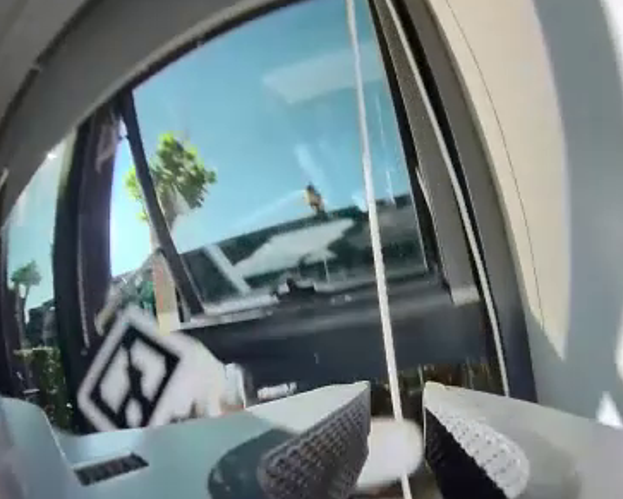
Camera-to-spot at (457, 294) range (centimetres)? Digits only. 26.2
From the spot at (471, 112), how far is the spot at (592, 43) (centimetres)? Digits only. 21.5
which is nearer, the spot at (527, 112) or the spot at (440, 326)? spot at (527, 112)
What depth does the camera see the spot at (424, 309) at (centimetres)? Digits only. 28.7
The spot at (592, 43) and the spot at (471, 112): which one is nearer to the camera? spot at (592, 43)
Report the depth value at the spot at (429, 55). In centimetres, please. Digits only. 28.3
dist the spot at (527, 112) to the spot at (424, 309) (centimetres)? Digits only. 23.8
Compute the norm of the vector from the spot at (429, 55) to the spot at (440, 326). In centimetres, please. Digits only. 36.9
